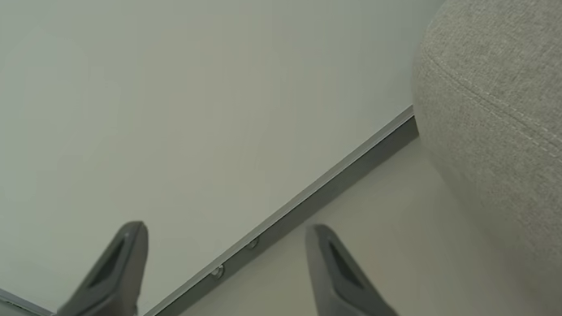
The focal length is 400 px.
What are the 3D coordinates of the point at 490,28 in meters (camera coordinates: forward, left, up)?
(0.300, -0.139, 0.085)

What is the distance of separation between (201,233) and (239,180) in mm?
137

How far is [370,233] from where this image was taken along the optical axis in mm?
692

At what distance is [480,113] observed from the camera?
289 mm

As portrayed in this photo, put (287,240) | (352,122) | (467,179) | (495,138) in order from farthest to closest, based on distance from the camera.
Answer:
(287,240) → (352,122) → (467,179) → (495,138)

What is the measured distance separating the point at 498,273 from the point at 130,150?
1.790 ft

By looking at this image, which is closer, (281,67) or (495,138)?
(495,138)

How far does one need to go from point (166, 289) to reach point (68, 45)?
0.521 m

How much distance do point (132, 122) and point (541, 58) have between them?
1.676ft

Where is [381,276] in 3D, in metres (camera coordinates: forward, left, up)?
(0.626, -0.152, -0.183)

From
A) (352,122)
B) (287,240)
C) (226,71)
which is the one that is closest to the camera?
(226,71)

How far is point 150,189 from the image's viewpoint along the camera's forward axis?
2.198 ft

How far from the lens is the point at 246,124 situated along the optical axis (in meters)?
0.653

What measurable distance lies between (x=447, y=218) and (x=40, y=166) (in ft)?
2.092

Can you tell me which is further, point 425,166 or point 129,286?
point 425,166

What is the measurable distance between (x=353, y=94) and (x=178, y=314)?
62.3 cm

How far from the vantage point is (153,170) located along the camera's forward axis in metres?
0.653

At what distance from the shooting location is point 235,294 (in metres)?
0.806

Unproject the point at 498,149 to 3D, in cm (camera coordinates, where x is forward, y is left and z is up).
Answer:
(27.4, -13.4, 0.4)

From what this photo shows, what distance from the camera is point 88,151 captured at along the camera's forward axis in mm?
608

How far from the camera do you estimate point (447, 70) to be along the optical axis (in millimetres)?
328

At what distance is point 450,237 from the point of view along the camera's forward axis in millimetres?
600

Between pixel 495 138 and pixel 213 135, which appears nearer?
pixel 495 138
